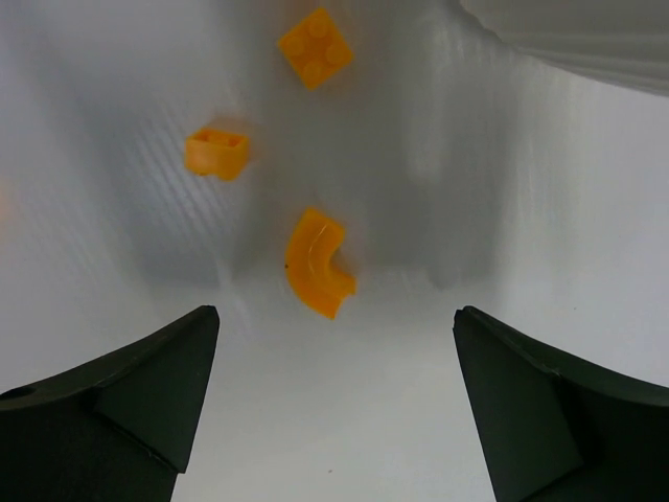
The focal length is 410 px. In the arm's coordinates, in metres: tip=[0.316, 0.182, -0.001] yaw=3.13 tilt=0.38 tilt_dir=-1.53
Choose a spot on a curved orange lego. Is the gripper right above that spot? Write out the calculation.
Curved orange lego: at (319, 282)
Where the gripper would land: (335, 299)
Gap right in the picture ≈ -0.005 m
Gap up in the picture ≈ 0.007 m
Picture right, in the arm's axes = (cos(yaw), sin(yaw)) = (cos(3.13), sin(3.13)) = (-1.000, 0.012)
Picture up, in the arm's axes = (-sin(yaw), cos(yaw)) = (-0.012, -1.000)
Move = gap right × picture right + gap up × picture up = -0.005 × (-1.000, 0.012) + 0.007 × (-0.012, -1.000) = (0.005, -0.007) m
New position = tip + move = (0.316, 0.182) + (0.005, -0.007) = (0.321, 0.175) m
Length of the move = √(0.005² + (-0.007)²) = 0.009 m
Lined up (within 0.02 m)? 0.009 < 0.02, so yes
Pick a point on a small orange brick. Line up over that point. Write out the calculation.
Small orange brick: at (315, 47)
Where the gripper would land: (335, 299)
Gap right in the picture ≈ -0.005 m
Gap up in the picture ≈ 0.086 m
Picture right, in the arm's axes = (cos(yaw), sin(yaw)) = (cos(3.13), sin(3.13)) = (-1.000, 0.012)
Picture up, in the arm's axes = (-sin(yaw), cos(yaw)) = (-0.012, -1.000)
Move = gap right × picture right + gap up × picture up = -0.005 × (-1.000, 0.012) + 0.086 × (-0.012, -1.000) = (0.004, -0.086) m
New position = tip + move = (0.316, 0.182) + (0.004, -0.086) = (0.320, 0.096) m
Length of the move = √(0.004² + (-0.086)²) = 0.086 m
Lined up already (within 0.02 m)? 0.086 ≥ 0.02, so no
